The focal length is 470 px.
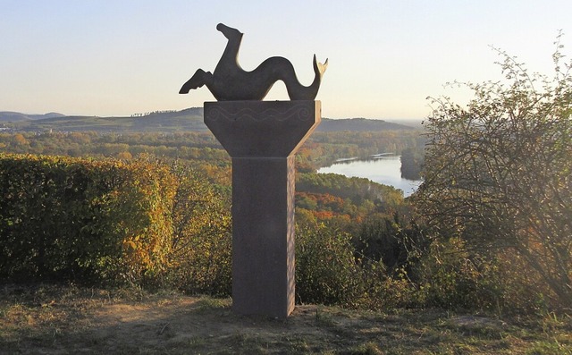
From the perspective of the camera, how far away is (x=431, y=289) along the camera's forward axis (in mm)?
6051

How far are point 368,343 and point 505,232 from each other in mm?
2801

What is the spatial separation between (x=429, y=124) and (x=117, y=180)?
427 centimetres

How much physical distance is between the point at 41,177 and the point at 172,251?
265 centimetres

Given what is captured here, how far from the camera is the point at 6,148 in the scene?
66.9ft

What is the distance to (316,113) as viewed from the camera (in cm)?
478

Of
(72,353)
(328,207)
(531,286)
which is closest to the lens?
(72,353)

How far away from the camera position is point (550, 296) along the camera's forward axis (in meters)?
5.71

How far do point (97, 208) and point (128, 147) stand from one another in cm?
2332

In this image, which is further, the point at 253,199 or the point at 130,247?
the point at 130,247

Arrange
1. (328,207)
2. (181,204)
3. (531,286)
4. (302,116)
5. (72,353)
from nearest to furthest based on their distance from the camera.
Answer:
(72,353), (302,116), (531,286), (181,204), (328,207)

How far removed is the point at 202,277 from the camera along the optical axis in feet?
22.7

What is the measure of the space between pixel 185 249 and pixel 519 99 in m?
5.92

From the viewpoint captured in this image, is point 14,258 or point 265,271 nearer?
point 265,271

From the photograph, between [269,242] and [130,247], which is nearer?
[269,242]

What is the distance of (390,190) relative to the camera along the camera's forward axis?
2661 centimetres

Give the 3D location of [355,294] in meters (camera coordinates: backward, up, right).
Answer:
(-6.21, -1.54, 0.91)

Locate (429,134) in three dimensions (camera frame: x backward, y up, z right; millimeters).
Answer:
(-6586, 597, 1997)

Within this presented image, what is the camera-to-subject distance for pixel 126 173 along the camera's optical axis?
6.21 m

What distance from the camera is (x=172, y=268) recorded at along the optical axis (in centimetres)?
702

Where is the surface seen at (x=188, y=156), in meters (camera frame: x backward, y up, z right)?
(-23.53, 1.07, -4.87)

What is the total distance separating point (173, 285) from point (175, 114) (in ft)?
171

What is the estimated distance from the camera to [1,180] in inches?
239
